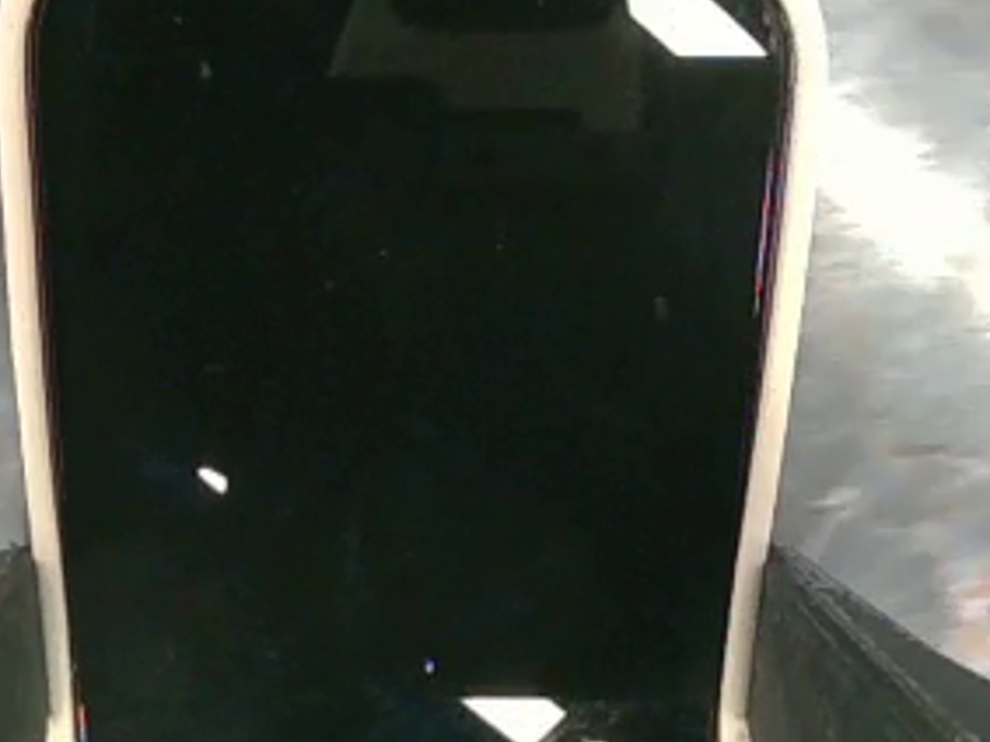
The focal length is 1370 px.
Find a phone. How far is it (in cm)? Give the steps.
Pixel: (407, 197)
Endpoints: (32, 535), (762, 551)
Span in pixels = √((762 − 32)² + (551 − 535)²) = 730 px
True span ≈ 7.5 cm
Distance from the camera = focal length × true span ÷ span in pixels = 1370 × 7.5 ÷ 730 = 14.1 cm
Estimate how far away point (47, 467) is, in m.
0.138
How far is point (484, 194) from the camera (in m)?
0.129
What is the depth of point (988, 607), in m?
0.153
